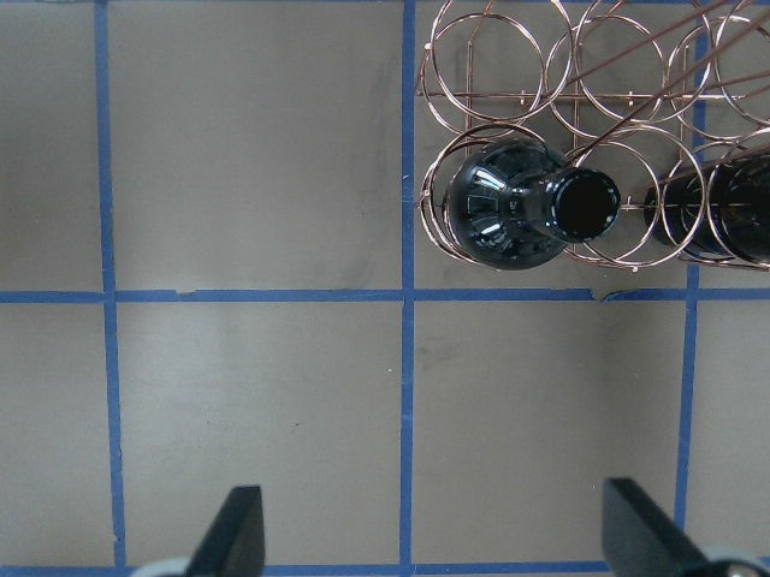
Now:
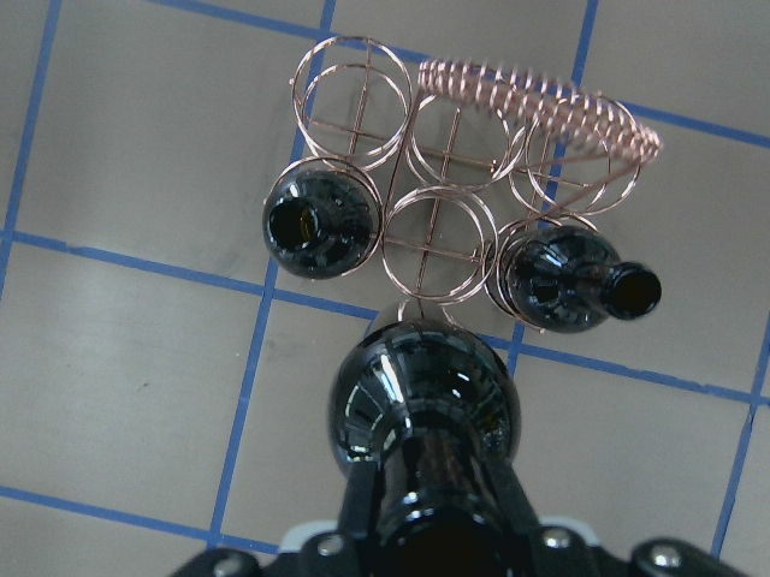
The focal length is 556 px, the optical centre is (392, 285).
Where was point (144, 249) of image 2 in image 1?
[263, 278]
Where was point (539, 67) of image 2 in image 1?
out of view
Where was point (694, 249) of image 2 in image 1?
out of view
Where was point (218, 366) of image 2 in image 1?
[371, 387]
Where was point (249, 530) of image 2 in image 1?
[441, 555]
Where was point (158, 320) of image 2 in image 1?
[295, 352]
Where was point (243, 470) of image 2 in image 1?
[422, 493]
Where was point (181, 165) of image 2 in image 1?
[282, 176]
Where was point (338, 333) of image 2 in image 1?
[493, 322]
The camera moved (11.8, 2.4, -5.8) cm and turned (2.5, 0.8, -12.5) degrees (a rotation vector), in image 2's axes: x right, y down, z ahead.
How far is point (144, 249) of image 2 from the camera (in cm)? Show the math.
In image 1: (263, 278)
Lens distortion: small
Without the rotation = (263, 278) rotated by (-2.5, -0.8, 12.5) degrees = (257, 273)
Shift in x = 257 - 144 = 113 px
Pixels from centre = 257 - 392 = -135 px
Depth = (focal length * move right - pixels from centre * move ahead) / shift = (556 * 11.8 - (-135) * (-5.8)) / 113 = (6560.8 - 783) / 113 = 5777.8 / 113 = 51.1 cm
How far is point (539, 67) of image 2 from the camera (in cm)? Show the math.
In image 1: out of view, so can't triangulate
Depth by eye: about 51.0 cm
